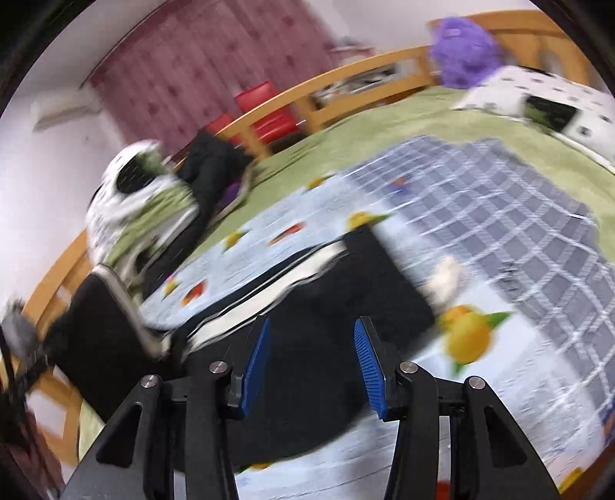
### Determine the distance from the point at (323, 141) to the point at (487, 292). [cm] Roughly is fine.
80 cm.

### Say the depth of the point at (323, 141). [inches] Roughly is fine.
32 in.

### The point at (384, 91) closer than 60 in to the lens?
Yes.

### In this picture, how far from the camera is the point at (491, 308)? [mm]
183 mm.

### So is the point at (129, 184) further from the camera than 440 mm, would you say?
Yes.

